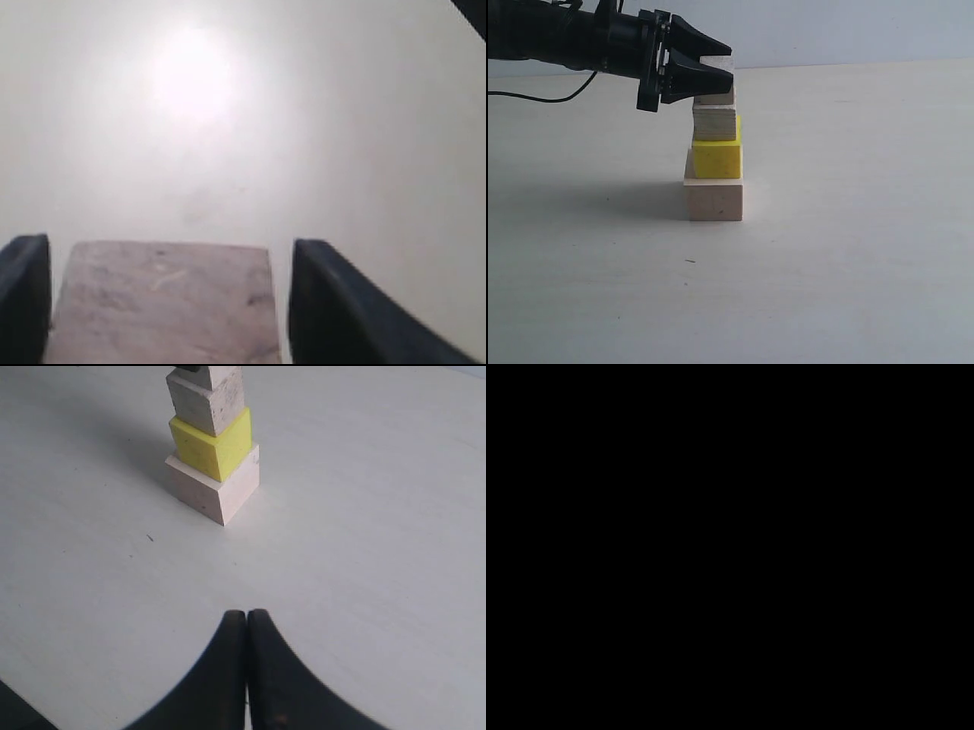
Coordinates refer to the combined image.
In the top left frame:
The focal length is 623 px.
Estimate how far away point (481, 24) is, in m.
2.033
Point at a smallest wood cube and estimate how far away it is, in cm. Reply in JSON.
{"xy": [168, 341], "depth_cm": 10.0}
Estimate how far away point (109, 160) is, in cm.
49.9
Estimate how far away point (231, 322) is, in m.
0.103
